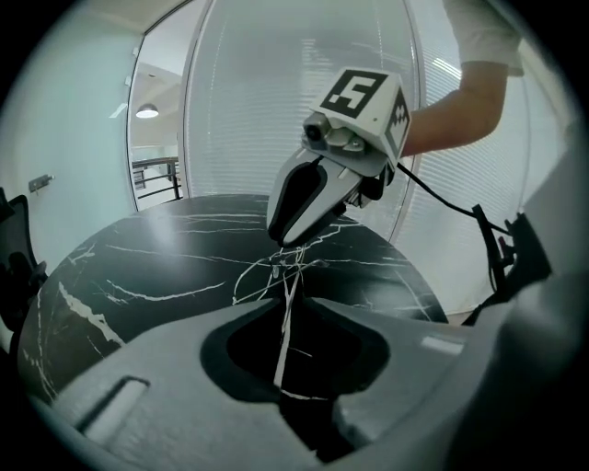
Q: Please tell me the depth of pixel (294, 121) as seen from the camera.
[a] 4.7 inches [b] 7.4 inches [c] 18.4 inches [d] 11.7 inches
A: c
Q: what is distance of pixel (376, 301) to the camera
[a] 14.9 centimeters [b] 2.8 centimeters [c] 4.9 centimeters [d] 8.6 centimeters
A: a
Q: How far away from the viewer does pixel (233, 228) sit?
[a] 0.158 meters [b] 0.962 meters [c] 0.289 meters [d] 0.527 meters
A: c
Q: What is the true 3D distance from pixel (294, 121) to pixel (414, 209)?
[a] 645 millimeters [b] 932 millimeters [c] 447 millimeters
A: a
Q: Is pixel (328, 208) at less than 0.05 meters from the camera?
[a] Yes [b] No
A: b
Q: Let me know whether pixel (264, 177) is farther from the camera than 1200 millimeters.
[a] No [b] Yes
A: a
